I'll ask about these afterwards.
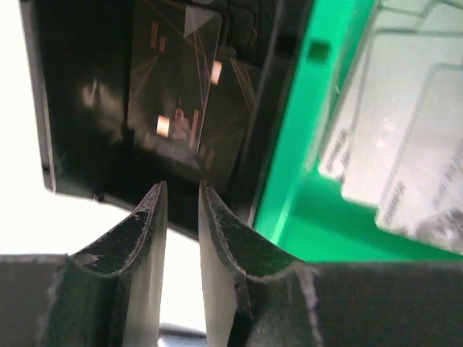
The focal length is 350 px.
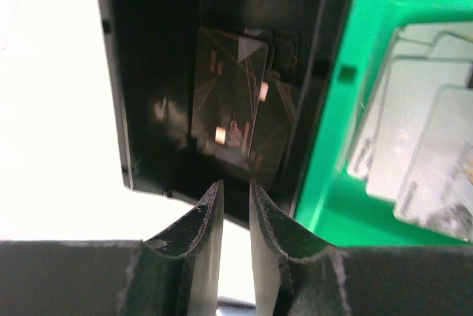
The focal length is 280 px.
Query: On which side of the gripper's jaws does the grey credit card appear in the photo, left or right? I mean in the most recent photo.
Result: right
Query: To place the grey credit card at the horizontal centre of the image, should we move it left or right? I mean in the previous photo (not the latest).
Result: left
